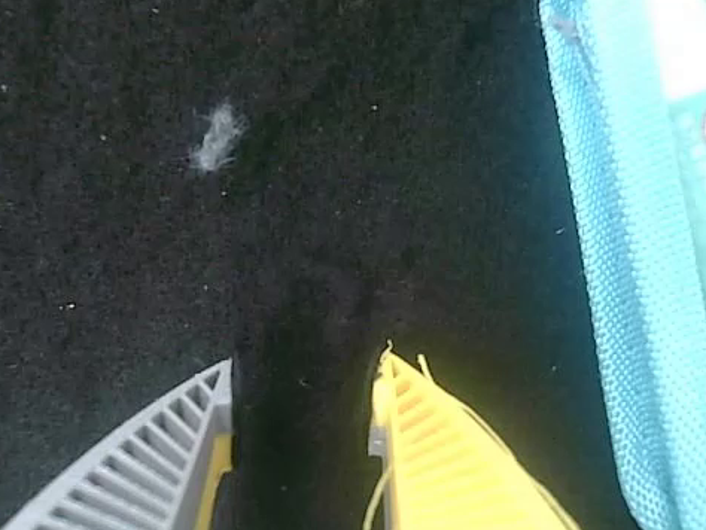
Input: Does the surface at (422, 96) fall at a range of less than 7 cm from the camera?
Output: Nope
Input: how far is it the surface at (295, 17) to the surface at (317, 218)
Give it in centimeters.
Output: 4.5 cm
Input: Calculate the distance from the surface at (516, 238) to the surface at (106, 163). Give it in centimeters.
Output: 9.0 cm
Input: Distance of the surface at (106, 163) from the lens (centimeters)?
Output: 14.5 cm
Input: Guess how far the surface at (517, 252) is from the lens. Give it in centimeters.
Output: 14.7 cm
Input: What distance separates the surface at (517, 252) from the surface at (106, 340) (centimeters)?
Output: 8.9 cm
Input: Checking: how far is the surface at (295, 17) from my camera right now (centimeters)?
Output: 15.1 cm
